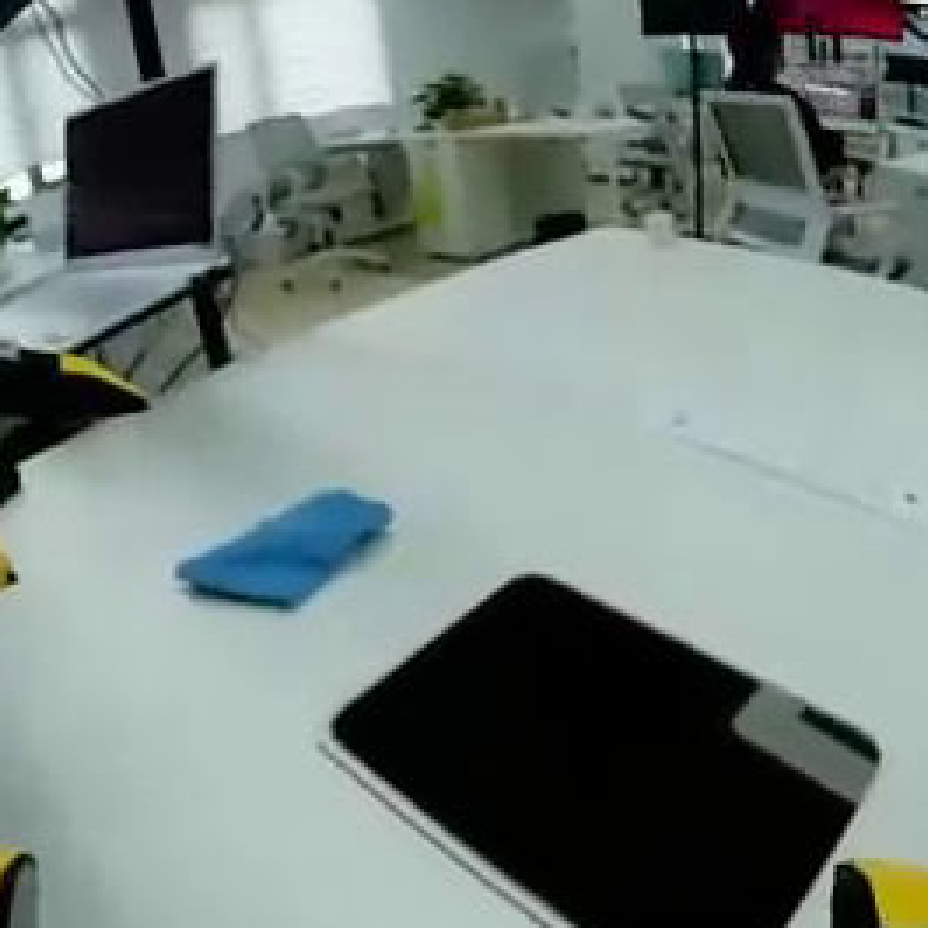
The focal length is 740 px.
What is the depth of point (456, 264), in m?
3.800
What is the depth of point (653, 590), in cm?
40.3
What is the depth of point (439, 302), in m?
0.906
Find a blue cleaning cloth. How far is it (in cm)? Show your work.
Position in the image: (299, 548)
Edge pixels: (219, 595), (388, 508)
Span in pixels = sqrt((388 - 219)^2 + (595 - 508)^2) = 190 px
Real span ≈ 12.2 cm
Distance = focal length * real span / span in pixels = 740 * 12.2 / 190 = 47.5 cm
